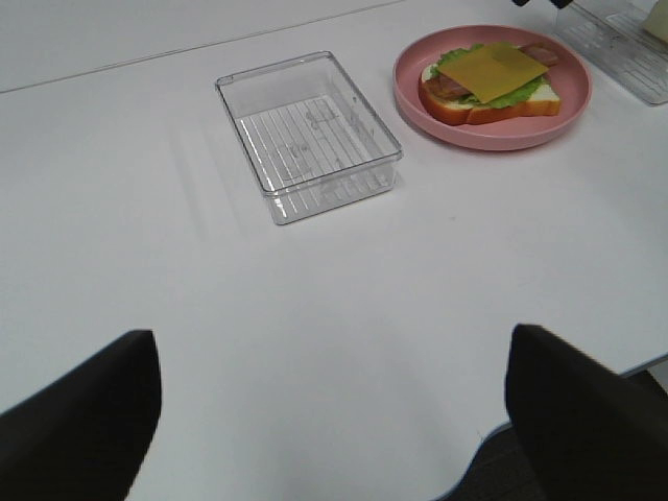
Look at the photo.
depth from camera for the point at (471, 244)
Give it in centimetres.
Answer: 45.1 centimetres
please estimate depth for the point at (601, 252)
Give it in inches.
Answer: 17.3 inches
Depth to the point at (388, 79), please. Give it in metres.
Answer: 0.619 metres
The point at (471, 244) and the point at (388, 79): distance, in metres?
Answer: 0.261 metres
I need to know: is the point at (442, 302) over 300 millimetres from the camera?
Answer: yep
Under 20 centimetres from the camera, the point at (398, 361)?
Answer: nope
